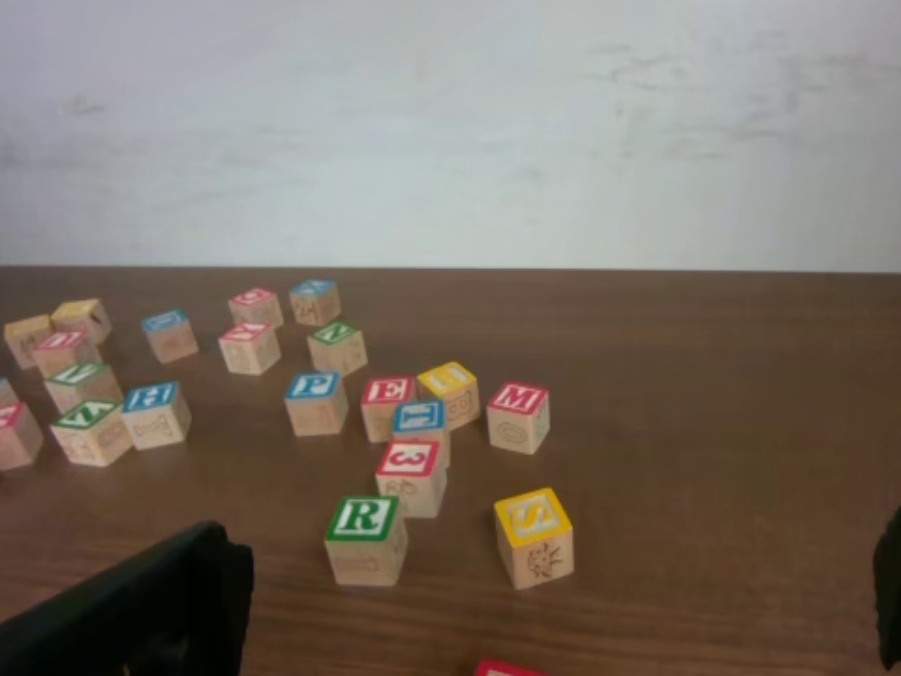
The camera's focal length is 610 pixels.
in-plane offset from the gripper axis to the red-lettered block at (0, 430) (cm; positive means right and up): (-33.6, -14.1)
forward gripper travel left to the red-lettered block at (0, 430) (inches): 9.7
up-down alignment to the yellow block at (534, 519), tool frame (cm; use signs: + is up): -13.0
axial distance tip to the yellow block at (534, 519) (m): 0.158
